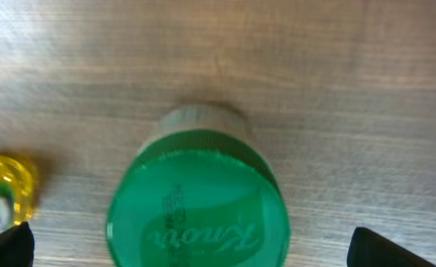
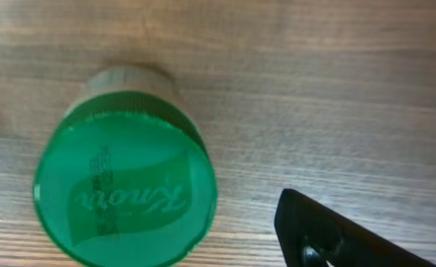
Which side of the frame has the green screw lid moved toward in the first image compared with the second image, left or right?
right
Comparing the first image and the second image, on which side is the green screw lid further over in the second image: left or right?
left
